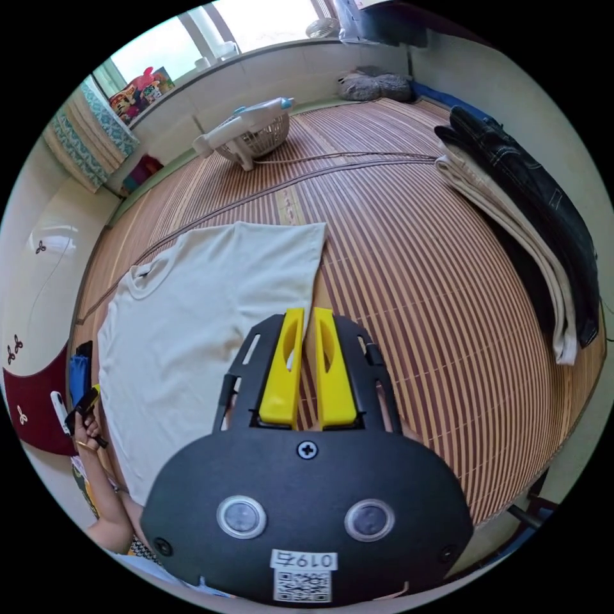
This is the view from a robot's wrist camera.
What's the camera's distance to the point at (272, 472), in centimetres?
3.9 centimetres.
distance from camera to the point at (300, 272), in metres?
About 0.258 metres.
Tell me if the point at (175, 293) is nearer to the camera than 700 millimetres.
Yes.
